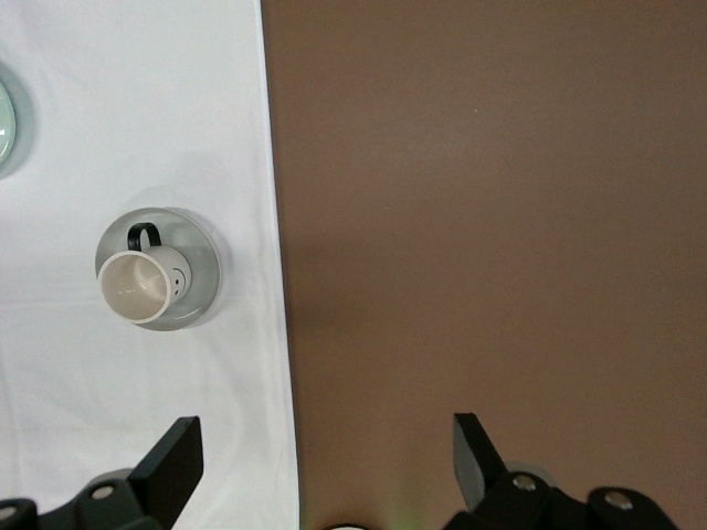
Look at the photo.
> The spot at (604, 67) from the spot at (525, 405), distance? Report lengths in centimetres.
about 50.0 centimetres
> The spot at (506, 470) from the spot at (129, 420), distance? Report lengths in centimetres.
about 73.2 centimetres
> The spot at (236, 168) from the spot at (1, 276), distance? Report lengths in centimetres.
about 40.6 centimetres
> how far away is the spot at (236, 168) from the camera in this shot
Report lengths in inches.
about 23.9 inches
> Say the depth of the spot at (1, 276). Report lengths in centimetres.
about 64.8 centimetres
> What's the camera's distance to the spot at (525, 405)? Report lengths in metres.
about 0.666 metres
